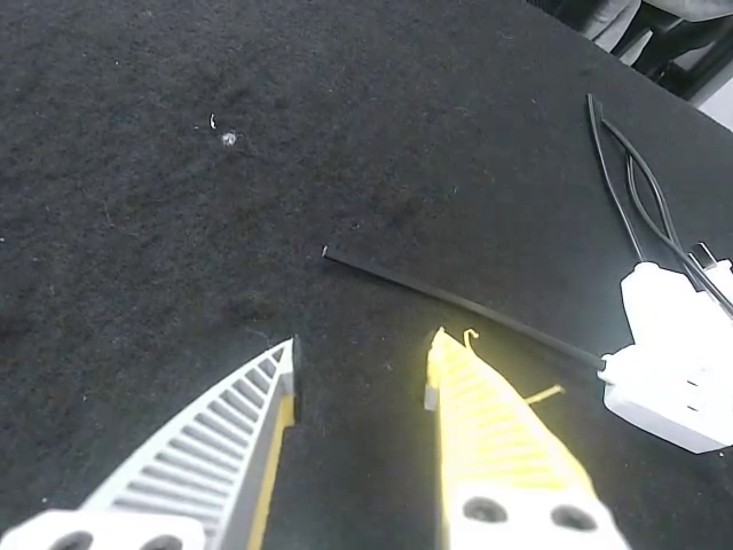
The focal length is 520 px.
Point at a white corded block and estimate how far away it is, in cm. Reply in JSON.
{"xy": [670, 380], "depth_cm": 22.0}
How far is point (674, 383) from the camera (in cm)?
21.9
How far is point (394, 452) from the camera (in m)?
0.188
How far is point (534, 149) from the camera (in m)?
0.295
